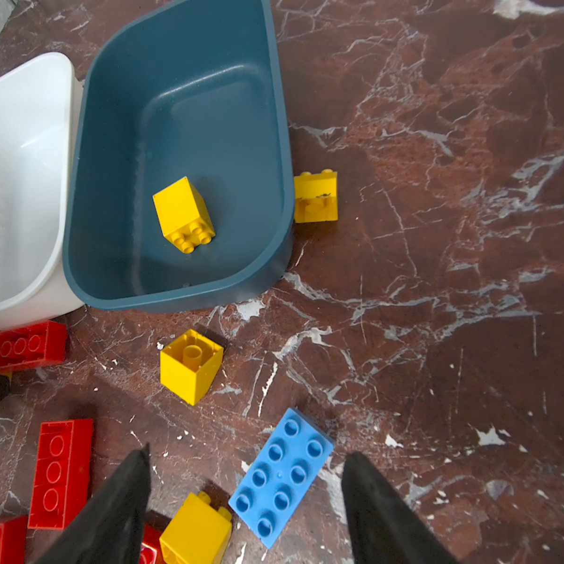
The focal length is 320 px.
Suppose I flip the picture like a mirror. Where does the yellow lego @ (x=315, y=195) land relative to the red lego @ (x=27, y=344): left or right? Answer: Left.
Along the image's horizontal, which way should someone push the yellow lego @ (x=315, y=195) to move it toward the red lego @ (x=27, y=344), right or left? Answer: Left.
